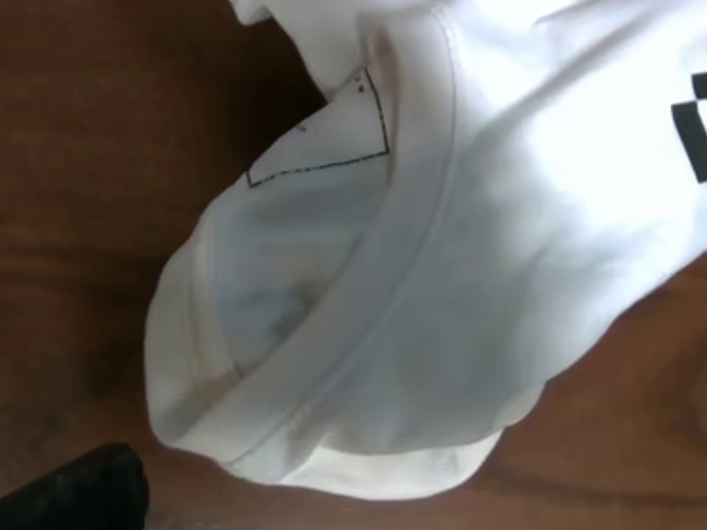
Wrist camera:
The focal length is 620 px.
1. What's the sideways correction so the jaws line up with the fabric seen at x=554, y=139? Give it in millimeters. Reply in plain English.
Roughly 33 mm to the right for the fabric seen at x=554, y=139.
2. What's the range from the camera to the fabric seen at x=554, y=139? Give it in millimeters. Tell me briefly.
The camera is 170 mm from the fabric seen at x=554, y=139.
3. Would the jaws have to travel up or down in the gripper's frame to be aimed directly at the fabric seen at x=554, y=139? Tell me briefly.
The gripper should go up.
